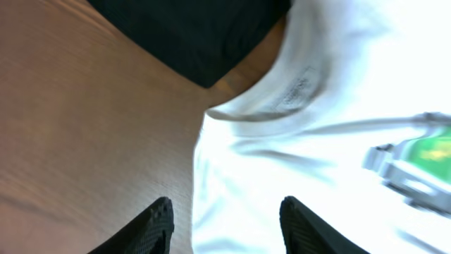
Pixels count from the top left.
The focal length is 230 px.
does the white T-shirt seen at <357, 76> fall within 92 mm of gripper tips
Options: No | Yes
No
